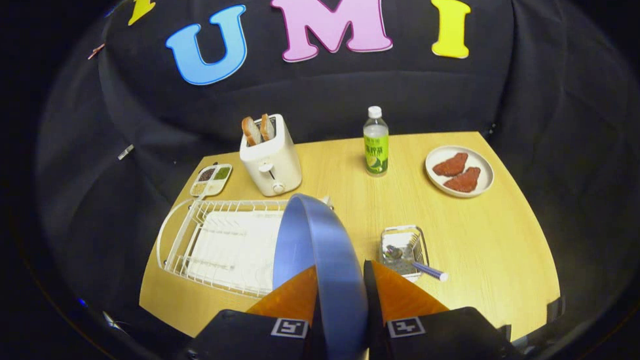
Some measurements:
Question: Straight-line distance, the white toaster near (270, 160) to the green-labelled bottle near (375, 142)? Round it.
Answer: Around 25 cm

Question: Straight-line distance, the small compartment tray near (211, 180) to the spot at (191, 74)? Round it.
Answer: Around 45 cm

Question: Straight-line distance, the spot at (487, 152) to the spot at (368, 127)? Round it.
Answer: Around 42 cm

